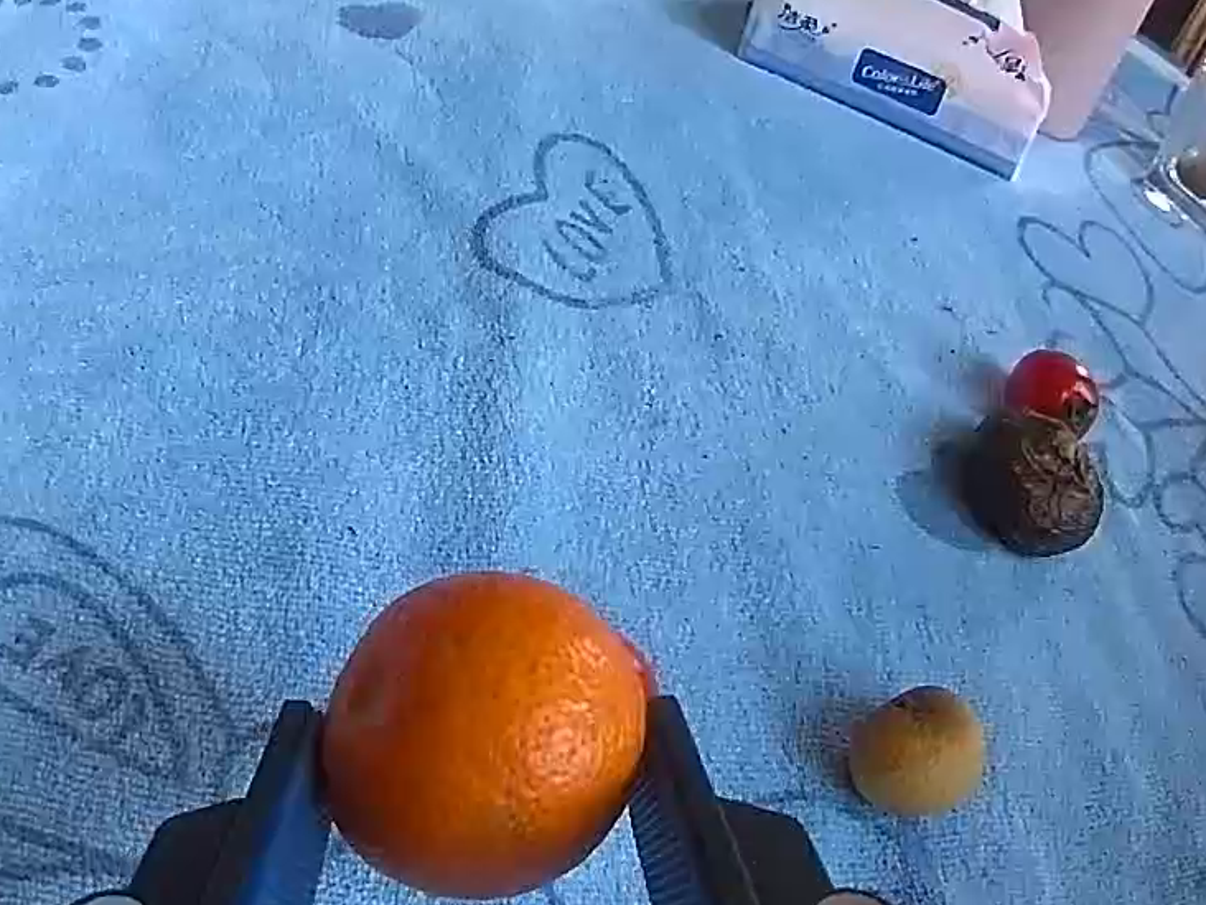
Sliding the tissue pack located at (850,15) straight sideways in the image until it meets the orange located at (485,722), which direction would it travel: right or left?
A. right
B. left
Answer: B
Assuming identical actual sizes, which would cover fewer pixels: the orange located at (485,722) or the red tomato located at (1051,388)?
A. the red tomato
B. the orange
Answer: A
If a laser pointer's dot moved from the red tomato located at (1051,388) to the tissue pack located at (850,15) on a screen displaying this picture, would it travel left or right?
A. left
B. right
Answer: A
Would pushing the orange located at (485,722) to the right, as seen from the camera, move it toward the red tomato located at (1051,388)?
A. no
B. yes
Answer: B
Does the orange located at (485,722) fail to be farther from the lens than the red tomato located at (1051,388)?
A. no
B. yes
Answer: B
Suppose the right arm holds the orange located at (485,722) and the left arm holds the tissue pack located at (850,15), each across its width. Which arm has its fingers farther apart, right arm or left arm?
A. right arm
B. left arm
Answer: B
